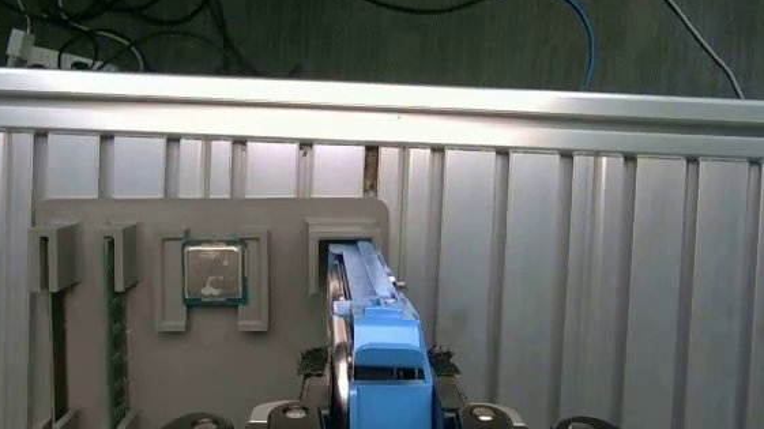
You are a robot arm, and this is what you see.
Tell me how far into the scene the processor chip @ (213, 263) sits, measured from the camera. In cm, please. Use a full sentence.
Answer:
The camera is separated from the processor chip @ (213, 263) by 30 cm.
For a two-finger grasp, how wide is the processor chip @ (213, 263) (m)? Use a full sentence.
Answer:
In reality, the processor chip @ (213, 263) is 0.03 m wide.
